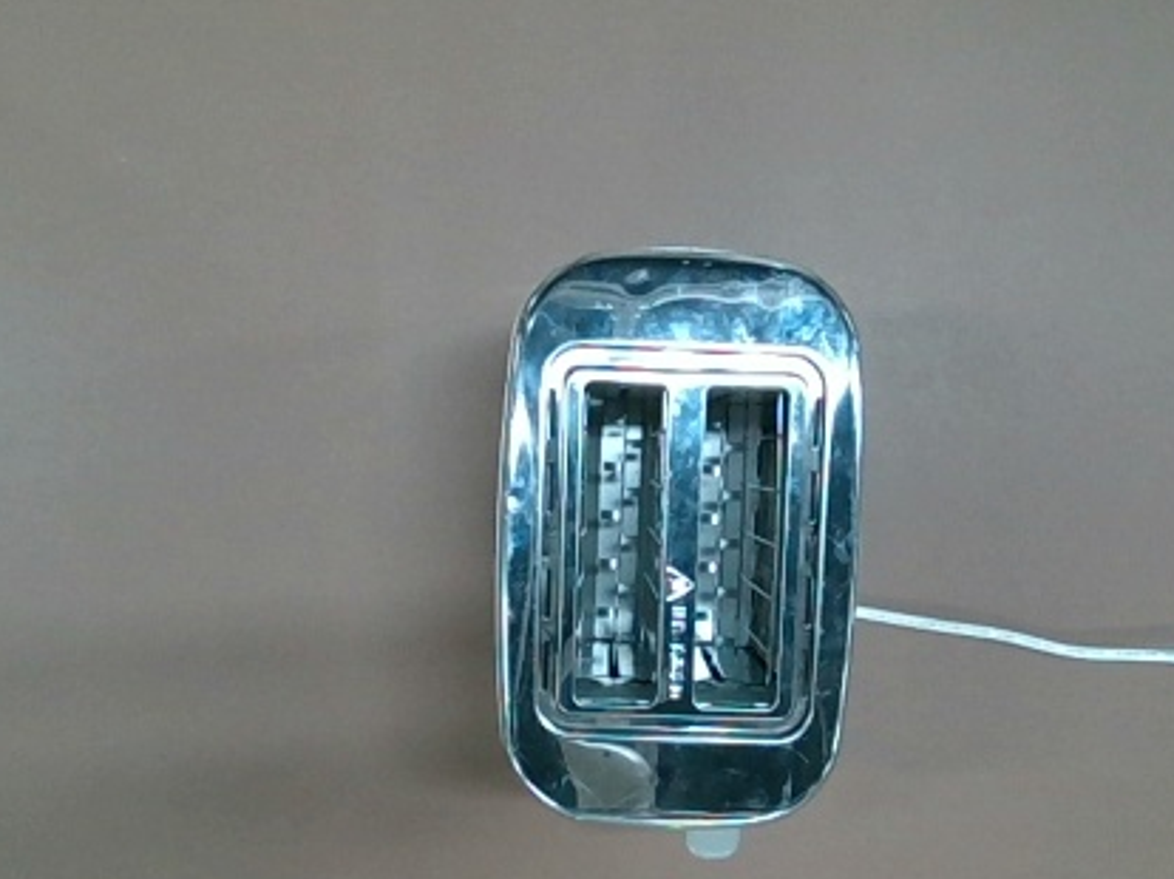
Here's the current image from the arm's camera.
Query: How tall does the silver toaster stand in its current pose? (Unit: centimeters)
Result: 18.3
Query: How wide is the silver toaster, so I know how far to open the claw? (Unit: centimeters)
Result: 15.4
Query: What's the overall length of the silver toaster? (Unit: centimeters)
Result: 25.0
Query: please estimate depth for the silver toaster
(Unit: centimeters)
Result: 47.8
